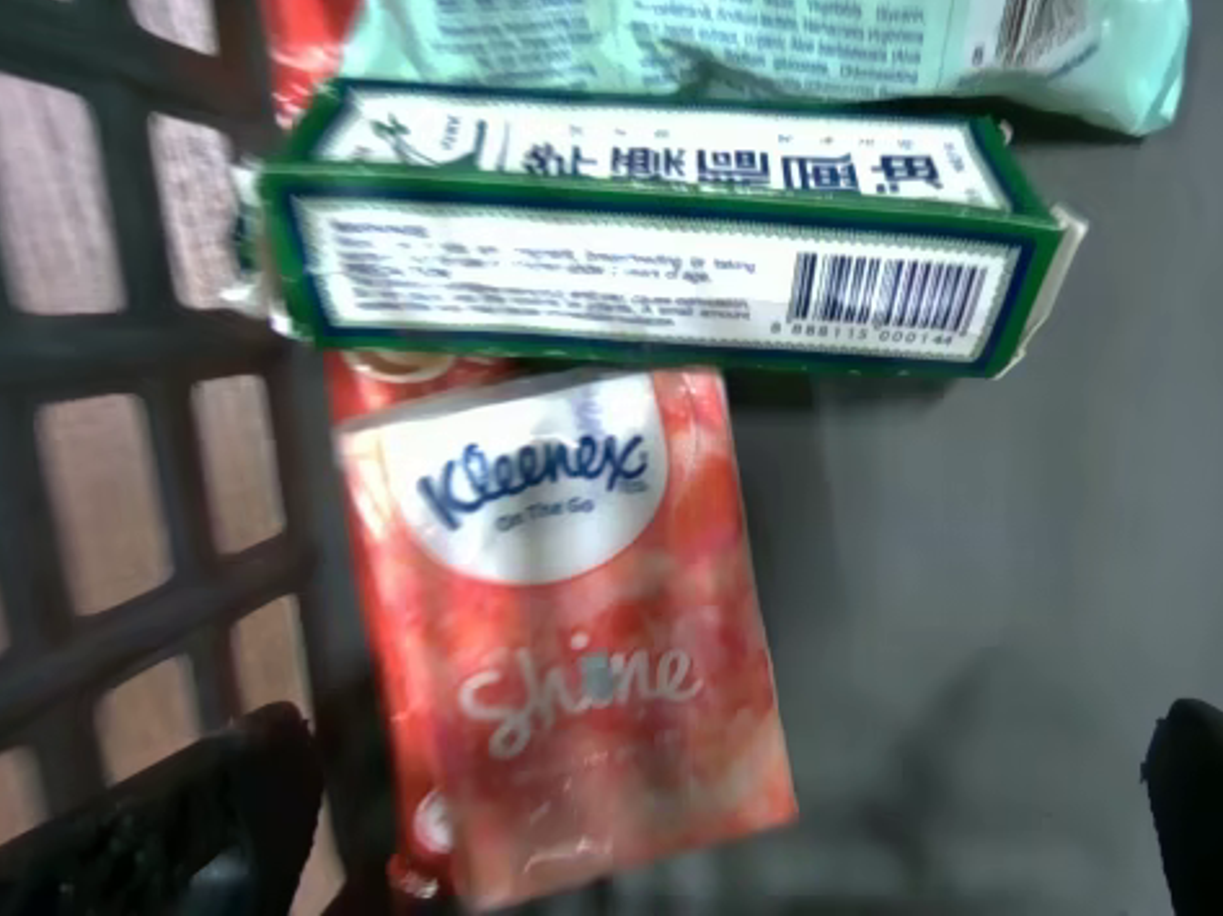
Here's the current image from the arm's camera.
[request] What would a ruler say the barcode seen at column 854, row 291 is, lengthwise? Use a full sentence.
[reply] A ruler laid along the barcode seen at column 854, row 291 would read about 2.3 cm.
